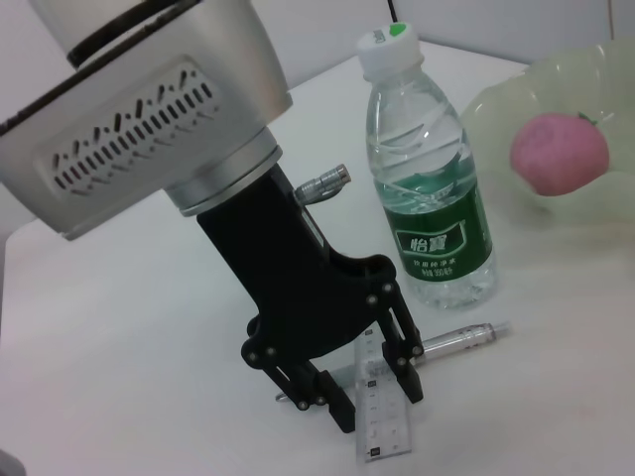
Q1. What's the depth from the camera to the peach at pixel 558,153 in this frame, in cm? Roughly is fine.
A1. about 41 cm

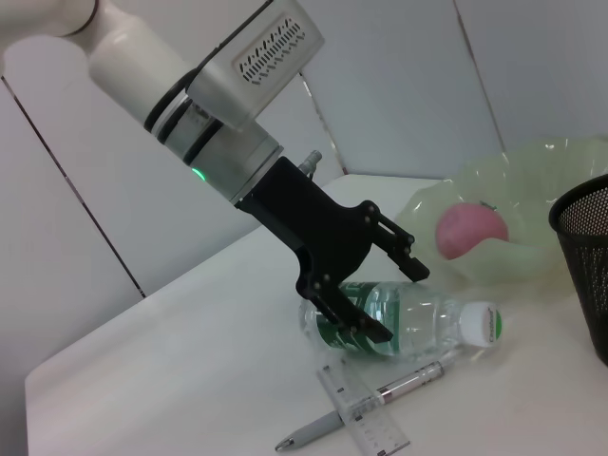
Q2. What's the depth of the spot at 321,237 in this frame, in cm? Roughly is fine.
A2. about 39 cm

